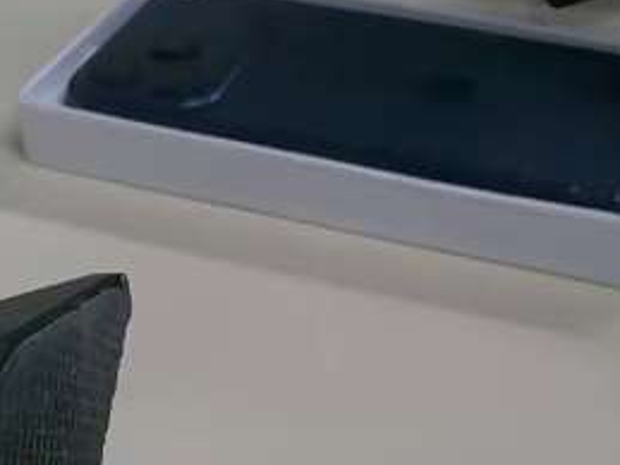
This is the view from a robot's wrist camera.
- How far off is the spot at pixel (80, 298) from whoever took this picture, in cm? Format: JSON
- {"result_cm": 9.3}
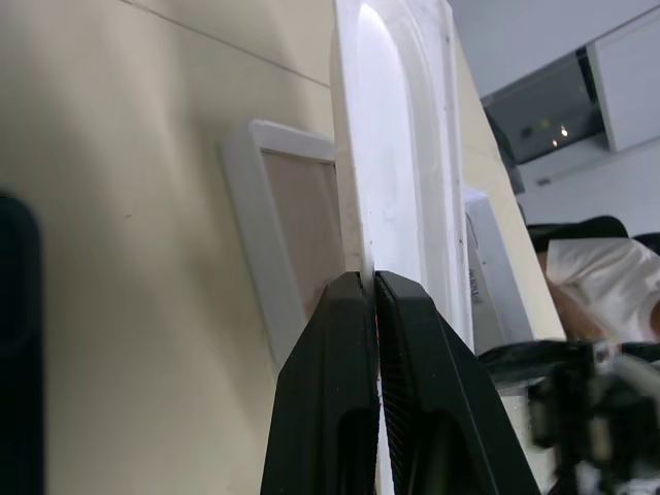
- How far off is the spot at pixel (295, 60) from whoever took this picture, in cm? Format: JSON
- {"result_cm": 24.5}
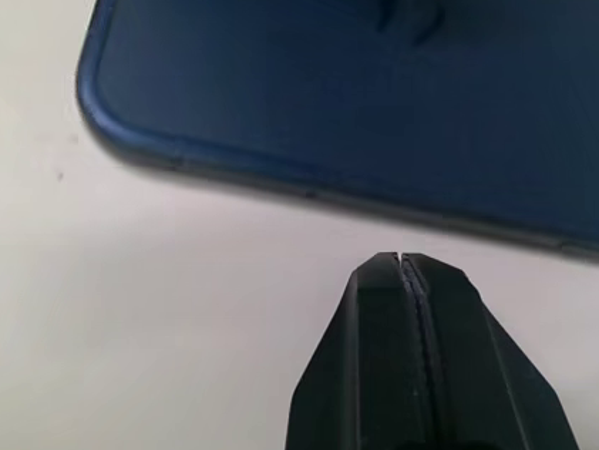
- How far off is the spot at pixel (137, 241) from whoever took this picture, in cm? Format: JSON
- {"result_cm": 10.4}
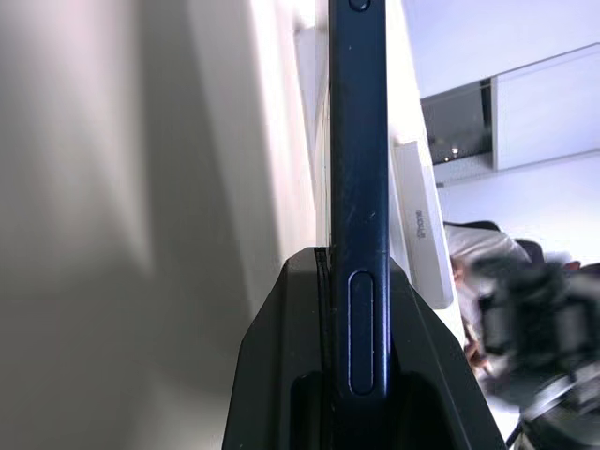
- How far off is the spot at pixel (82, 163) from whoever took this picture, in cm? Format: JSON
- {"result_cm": 7.7}
